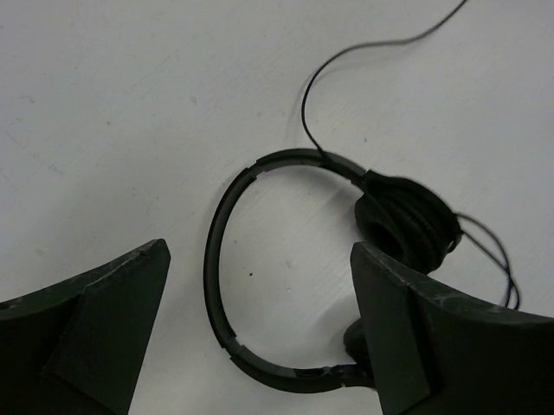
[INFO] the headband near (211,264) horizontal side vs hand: left
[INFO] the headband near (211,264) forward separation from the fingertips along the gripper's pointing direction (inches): 1.8
